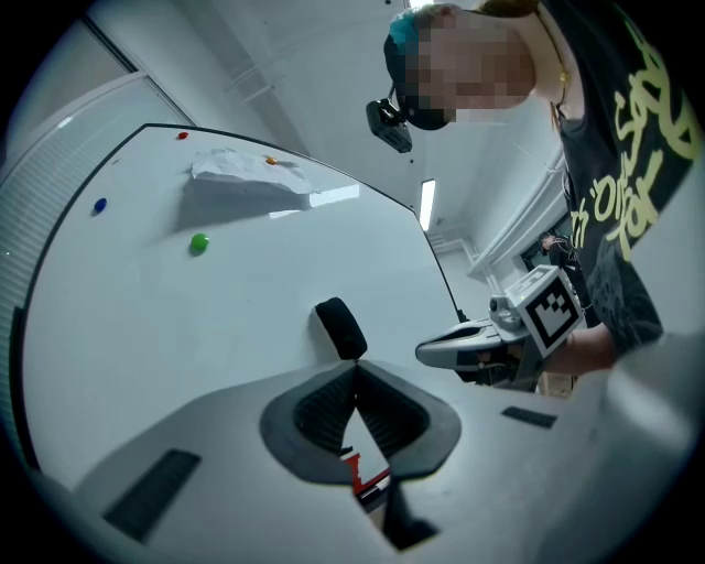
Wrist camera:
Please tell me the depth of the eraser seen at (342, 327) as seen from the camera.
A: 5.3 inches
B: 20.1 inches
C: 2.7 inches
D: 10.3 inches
D
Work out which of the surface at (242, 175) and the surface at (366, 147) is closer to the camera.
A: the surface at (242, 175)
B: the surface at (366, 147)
A
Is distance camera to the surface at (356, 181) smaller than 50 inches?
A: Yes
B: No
A
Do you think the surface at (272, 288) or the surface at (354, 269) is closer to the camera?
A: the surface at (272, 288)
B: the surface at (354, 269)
A
